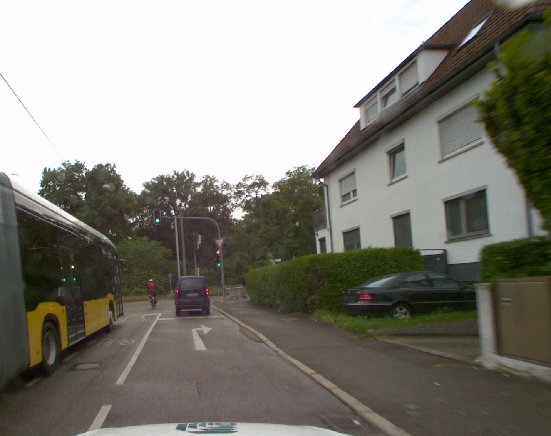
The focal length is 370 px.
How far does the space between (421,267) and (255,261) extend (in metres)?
37.6

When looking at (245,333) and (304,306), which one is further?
(304,306)

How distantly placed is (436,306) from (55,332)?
957 centimetres

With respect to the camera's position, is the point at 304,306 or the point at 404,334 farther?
the point at 304,306

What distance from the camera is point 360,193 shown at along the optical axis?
20.0m

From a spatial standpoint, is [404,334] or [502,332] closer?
[502,332]

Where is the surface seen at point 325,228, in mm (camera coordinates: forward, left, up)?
(23535, -2767, -727)

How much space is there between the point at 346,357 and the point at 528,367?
2.59 metres

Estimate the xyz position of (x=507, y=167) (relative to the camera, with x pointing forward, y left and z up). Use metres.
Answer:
(6.39, -3.25, 0.65)

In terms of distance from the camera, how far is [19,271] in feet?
16.2

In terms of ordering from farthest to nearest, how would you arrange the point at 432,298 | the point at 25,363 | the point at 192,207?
1. the point at 192,207
2. the point at 432,298
3. the point at 25,363

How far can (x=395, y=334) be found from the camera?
9.63 m

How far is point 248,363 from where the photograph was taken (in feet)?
21.9

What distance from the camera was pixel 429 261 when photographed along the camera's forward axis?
14.4 m

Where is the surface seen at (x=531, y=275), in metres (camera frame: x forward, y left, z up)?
(6.05, -3.53, -0.87)

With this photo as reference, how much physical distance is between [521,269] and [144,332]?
30.0 feet

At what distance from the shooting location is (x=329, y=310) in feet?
41.7

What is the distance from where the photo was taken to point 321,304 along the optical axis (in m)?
12.7

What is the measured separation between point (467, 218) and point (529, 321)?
30.1ft

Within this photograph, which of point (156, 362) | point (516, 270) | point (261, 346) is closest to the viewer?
point (516, 270)

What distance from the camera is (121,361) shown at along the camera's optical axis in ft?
21.4

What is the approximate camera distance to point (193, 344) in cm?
858

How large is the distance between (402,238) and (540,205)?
11055 millimetres
